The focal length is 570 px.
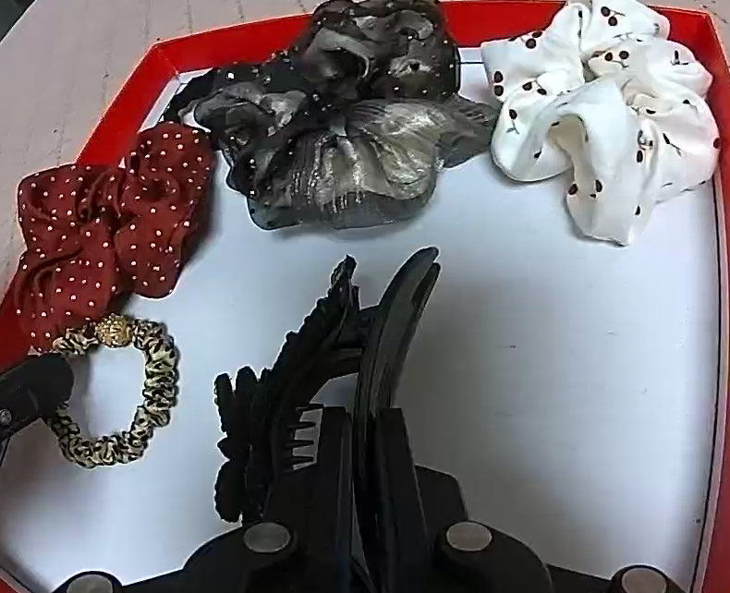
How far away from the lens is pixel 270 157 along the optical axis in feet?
0.559

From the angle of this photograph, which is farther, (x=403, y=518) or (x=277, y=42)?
(x=277, y=42)

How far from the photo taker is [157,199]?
0.196 m

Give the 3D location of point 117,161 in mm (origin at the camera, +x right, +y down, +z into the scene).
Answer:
(-120, -65, 251)

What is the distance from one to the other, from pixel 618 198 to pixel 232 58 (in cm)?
19.8

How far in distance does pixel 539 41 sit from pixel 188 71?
0.188 meters

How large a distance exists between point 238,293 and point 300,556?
0.131m

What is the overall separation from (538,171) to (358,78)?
0.065 m

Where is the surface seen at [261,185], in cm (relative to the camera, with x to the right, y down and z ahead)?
(-3.3, -3.5, 17.4)

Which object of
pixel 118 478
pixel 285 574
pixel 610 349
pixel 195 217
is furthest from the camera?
pixel 195 217

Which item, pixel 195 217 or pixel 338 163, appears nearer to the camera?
pixel 338 163

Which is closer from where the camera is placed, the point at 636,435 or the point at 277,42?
the point at 636,435

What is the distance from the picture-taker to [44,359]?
0.181 meters

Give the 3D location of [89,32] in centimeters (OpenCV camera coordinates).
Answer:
(-22.1, -21.1, 38.2)

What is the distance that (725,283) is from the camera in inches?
5.64

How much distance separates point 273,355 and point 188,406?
0.035 meters

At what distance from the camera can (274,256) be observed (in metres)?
0.199

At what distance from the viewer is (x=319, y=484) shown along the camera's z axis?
9.5 cm

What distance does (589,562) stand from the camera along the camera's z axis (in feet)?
0.411

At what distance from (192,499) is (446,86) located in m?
0.158

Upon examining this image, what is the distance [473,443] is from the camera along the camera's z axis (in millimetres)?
149

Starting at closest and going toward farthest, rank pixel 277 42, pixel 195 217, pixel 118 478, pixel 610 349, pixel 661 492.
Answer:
1. pixel 661 492
2. pixel 610 349
3. pixel 118 478
4. pixel 195 217
5. pixel 277 42

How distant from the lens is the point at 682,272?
0.151m
